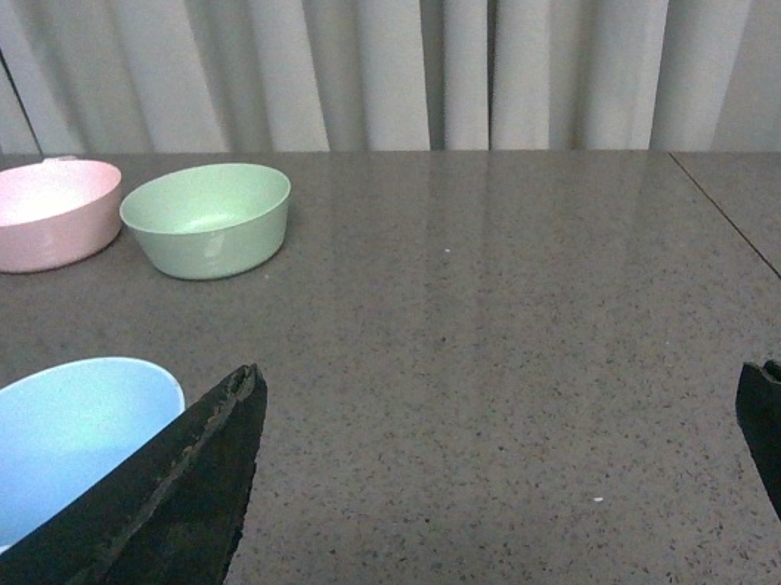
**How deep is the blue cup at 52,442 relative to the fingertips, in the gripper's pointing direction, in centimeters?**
Looks like 7.2 centimeters.

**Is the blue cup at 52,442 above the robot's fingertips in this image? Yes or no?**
No.

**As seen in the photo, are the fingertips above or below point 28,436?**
In the photo, the fingertips are above point 28,436.

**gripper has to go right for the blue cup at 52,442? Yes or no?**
no

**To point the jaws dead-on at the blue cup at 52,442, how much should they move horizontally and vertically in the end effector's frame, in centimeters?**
You'd move 15.0 centimeters to the left and 10.0 centimeters down.

